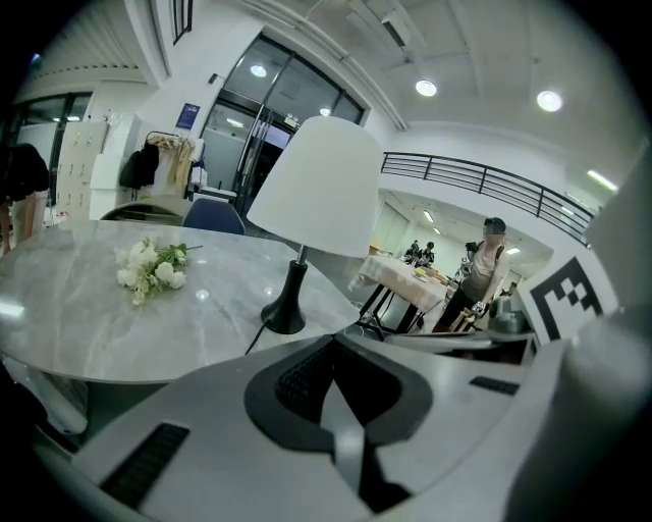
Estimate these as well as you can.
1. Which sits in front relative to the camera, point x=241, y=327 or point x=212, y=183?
point x=241, y=327
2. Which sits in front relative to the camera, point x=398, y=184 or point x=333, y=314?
point x=333, y=314
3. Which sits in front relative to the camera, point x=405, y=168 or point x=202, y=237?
point x=202, y=237
